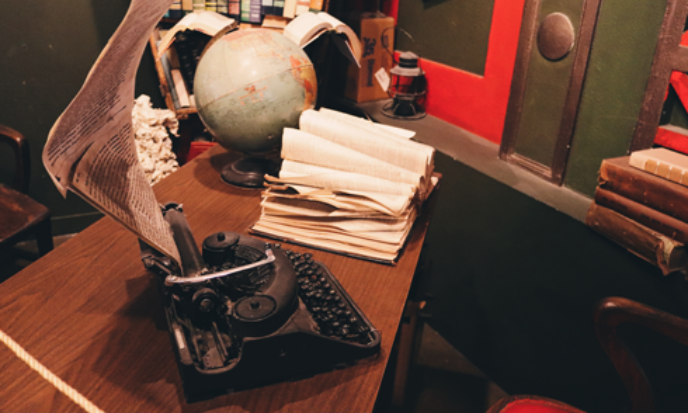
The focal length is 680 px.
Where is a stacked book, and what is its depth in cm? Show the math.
Pixel: (347, 187)
Edges: (263, 195), (435, 177)
Size in pixels = sqrt((435 - 263)^2 + (195 - 177)^2) = 173 px
Actual size ≈ 31.4 cm
Depth = focal length * actual size / size in pixels = 680 * 31.4 / 173 = 123.4 cm
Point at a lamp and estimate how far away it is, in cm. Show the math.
Pixel: (406, 89)
Edges: (403, 118), (410, 52)
Size in pixels = sqrt((410 - 403)^2 + (118 - 52)^2) = 66 px
Actual size ≈ 21.9 cm
Depth = focal length * actual size / size in pixels = 680 * 21.9 / 66 = 225.6 cm
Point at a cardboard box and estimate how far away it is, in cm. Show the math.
Pixel: (371, 56)
Edges: (362, 100), (379, 13)
Size in pixels = sqrt((379 - 362)^2 + (100 - 13)^2) = 89 px
Actual size ≈ 31.0 cm
Depth = focal length * actual size / size in pixels = 680 * 31.0 / 89 = 236.9 cm
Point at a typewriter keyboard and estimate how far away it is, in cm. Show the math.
Pixel: (327, 299)
Edges: (278, 245), (361, 343)
Size in pixels = sqrt((361 - 278)^2 + (343 - 245)^2) = 128 px
Actual size ≈ 19.5 cm
Depth = focal length * actual size / size in pixels = 680 * 19.5 / 128 = 103.6 cm
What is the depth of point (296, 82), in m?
1.343
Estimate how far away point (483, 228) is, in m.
1.841
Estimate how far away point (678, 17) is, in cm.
137.6
